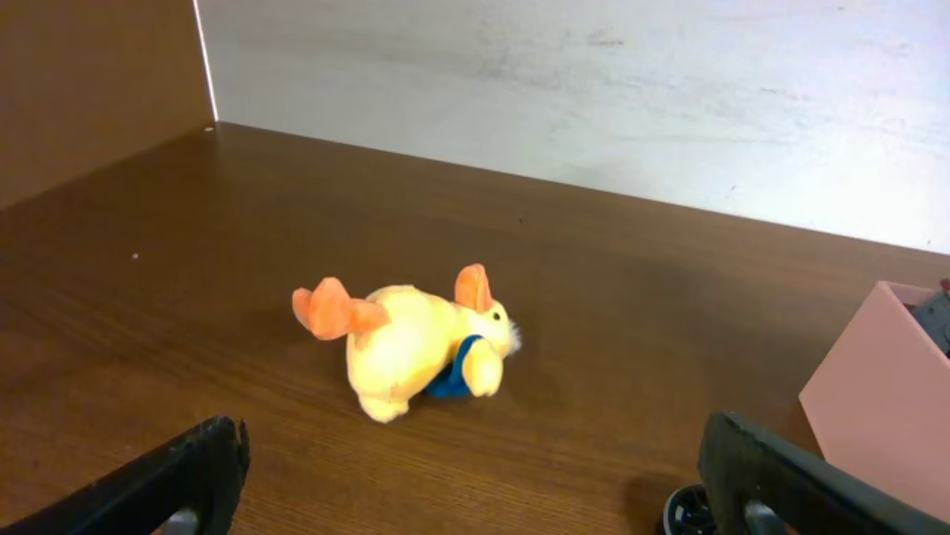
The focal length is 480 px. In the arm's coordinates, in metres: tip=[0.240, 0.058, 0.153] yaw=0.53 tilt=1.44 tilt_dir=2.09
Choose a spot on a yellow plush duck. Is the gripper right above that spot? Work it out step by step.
Yellow plush duck: pixel (431, 344)
Where the gripper would land: below the image
Error right in the image ≈ -0.016 m
Error up in the image ≈ 0.147 m
Image right, in the arm's axes = (cos(yaw), sin(yaw)) = (cos(0.53), sin(0.53)) = (0.863, 0.506)
Image up, in the arm's axes = (-sin(yaw), cos(yaw)) = (-0.506, 0.863)
Move = error right × image right + error up × image up = -0.016 × (0.863, 0.506) + 0.147 × (-0.506, 0.863) = (-0.088, 0.119) m
Target = tip + move = (0.240, 0.058) + (-0.088, 0.119) = (0.152, 0.177) m
Distance to move = √((-0.088)² + 0.119²) = 0.148 m
Lined up (within 0.02 m)? 0.148 ≥ 0.02, so no
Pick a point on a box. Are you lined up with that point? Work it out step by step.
Box: pixel (876, 394)
Where the gripper would land: below the image
Error right in the image ≈ 0.234 m
Error up in the image ≈ 0.122 m
Image right, in the arm's axes = (cos(yaw), sin(yaw)) = (cos(0.53), sin(0.53)) = (0.863, 0.506)
Image up, in the arm's axes = (-sin(yaw), cos(yaw)) = (-0.506, 0.863)
Move = error right × image right + error up × image up = 0.234 × (0.863, 0.506) + 0.122 × (-0.506, 0.863) = (0.140, 0.224) m
Target = tip + move = (0.240, 0.058) + (0.140, 0.224) = (0.380, 0.282) m
Distance to move = √(0.140² + 0.224²) = 0.264 m
Lined up (within 0.02 m)? 0.264 ≥ 0.02, so no
